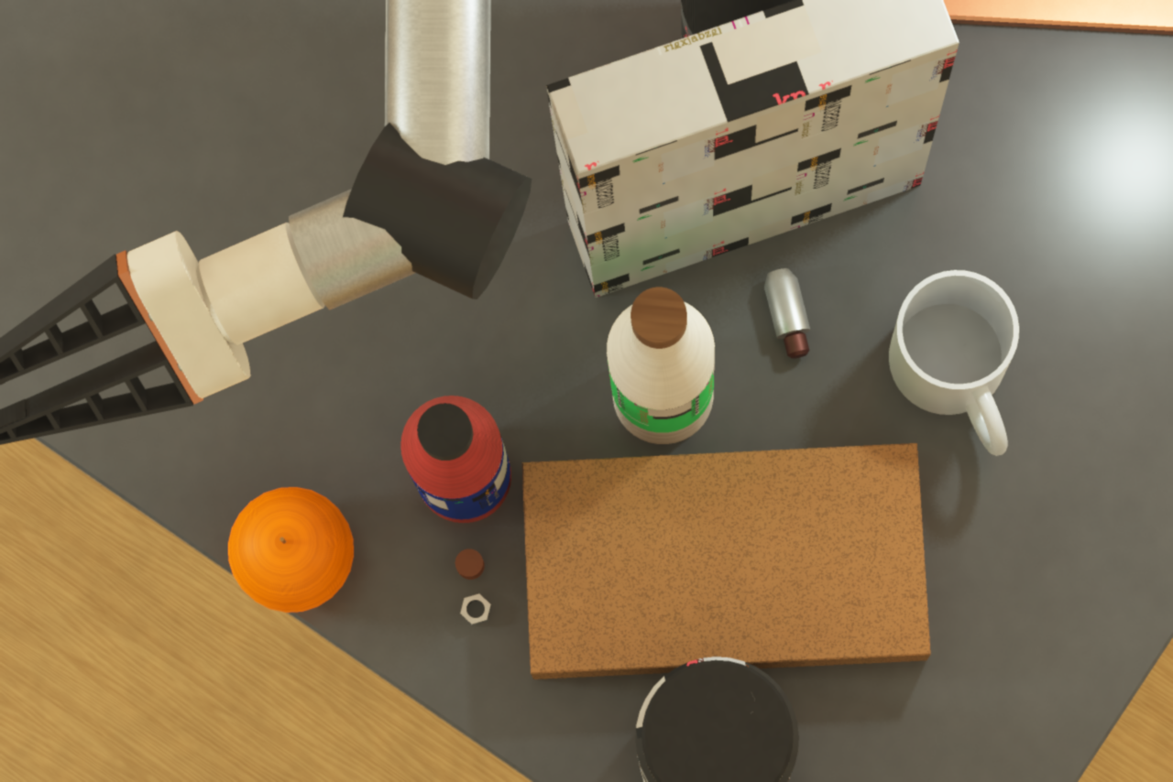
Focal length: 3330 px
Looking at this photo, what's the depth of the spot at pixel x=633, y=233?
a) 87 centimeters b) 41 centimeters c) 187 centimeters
c
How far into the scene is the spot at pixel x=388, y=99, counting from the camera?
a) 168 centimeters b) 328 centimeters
a
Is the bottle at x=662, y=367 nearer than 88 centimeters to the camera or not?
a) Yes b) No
b
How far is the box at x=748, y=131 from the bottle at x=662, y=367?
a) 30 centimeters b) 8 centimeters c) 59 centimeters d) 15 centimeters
d
